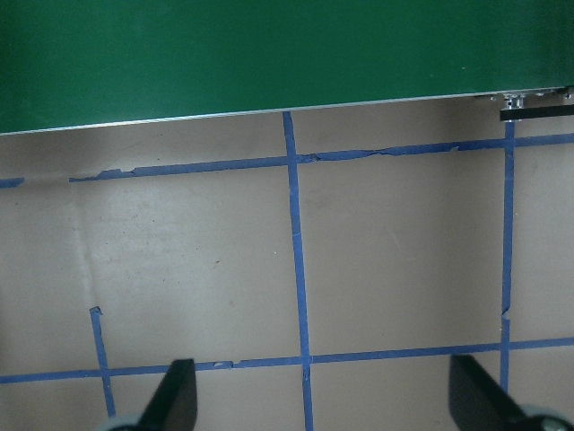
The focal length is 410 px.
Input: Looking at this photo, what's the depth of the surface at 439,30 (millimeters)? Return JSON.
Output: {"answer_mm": 370}
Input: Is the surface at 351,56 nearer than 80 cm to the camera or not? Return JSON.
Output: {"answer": true}
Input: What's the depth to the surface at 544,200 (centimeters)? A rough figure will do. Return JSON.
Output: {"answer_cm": 47}
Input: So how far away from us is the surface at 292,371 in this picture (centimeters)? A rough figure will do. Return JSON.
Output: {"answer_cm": 51}
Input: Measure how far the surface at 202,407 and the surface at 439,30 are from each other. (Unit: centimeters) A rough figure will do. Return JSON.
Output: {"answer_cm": 50}
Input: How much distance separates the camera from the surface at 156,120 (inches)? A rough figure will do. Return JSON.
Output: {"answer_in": 15}
